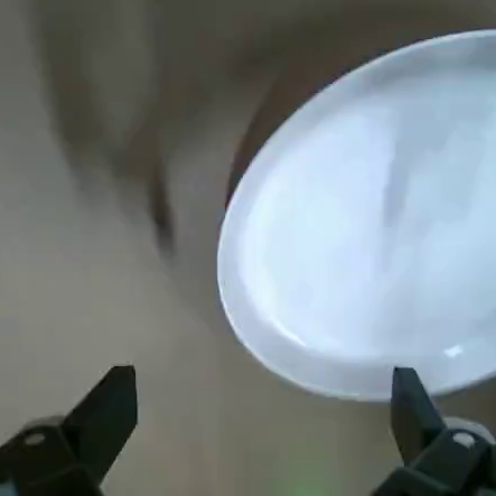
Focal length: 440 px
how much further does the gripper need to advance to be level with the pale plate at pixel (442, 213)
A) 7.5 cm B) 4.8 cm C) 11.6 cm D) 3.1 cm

B

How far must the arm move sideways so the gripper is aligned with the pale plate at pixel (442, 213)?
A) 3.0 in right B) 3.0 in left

A

